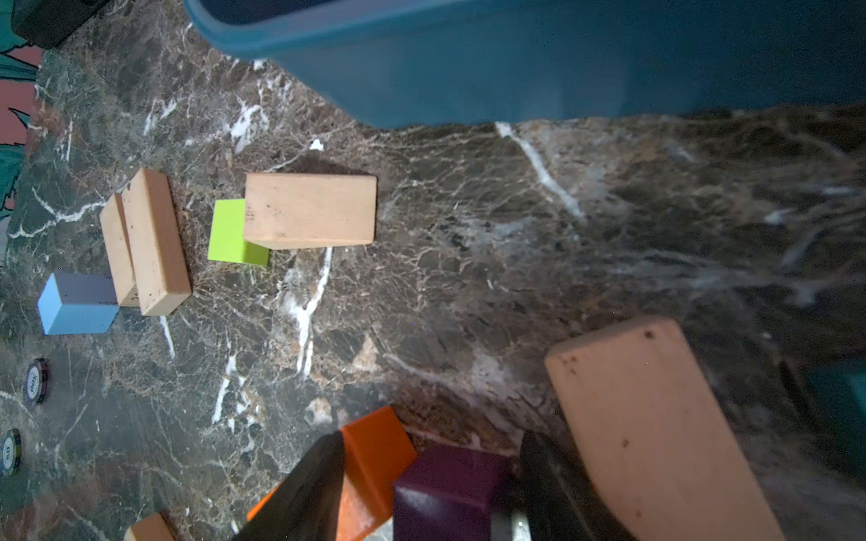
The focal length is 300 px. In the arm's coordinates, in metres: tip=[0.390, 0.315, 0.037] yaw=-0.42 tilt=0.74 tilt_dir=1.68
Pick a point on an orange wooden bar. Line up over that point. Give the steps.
Orange wooden bar: pixel (375, 449)
Going straight down, the gripper lands at: (453, 432)
Offset right in the picture ≈ -0.019 m
Offset up in the picture ≈ -0.002 m
Picture right, in the arm's axes = (cos(yaw), sin(yaw)) = (cos(-0.42), sin(-0.42)) = (0.913, -0.408)
Picture up, in the arm's axes = (-sin(yaw), cos(yaw)) = (0.408, 0.913)
Move = offset right × picture right + offset up × picture up = -0.019 × (0.913, -0.408) + (-0.002) × (0.408, 0.913) = (-0.018, 0.006) m
Target = tip + move = (0.390, 0.315) + (-0.018, 0.006) = (0.372, 0.321) m
Length of the move = √((-0.018)² + 0.006²) = 0.019 m
Lined up before moving (within 0.02 m)? 0.019 < 0.02, so yes
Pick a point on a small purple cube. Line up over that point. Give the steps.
Small purple cube: pixel (445, 488)
Going straight down, the gripper lands at: (453, 432)
Offset right in the picture ≈ 0.008 m (as if seen from straight overhead; perspective puts the point's pixel left of the landing spot)
Offset up in the picture ≈ -0.005 m
Picture right, in the arm's axes = (cos(yaw), sin(yaw)) = (cos(-0.42), sin(-0.42)) = (0.913, -0.408)
Picture up, in the arm's axes = (-sin(yaw), cos(yaw)) = (0.408, 0.913)
Move = offset right × picture right + offset up × picture up = 0.008 × (0.913, -0.408) + (-0.005) × (0.408, 0.913) = (0.005, -0.008) m
Target = tip + move = (0.390, 0.315) + (0.005, -0.008) = (0.395, 0.307) m
Length of the move = √(0.005² + (-0.008)²) = 0.009 m
Lined up before moving (within 0.02 m)? 0.009 < 0.02, so yes
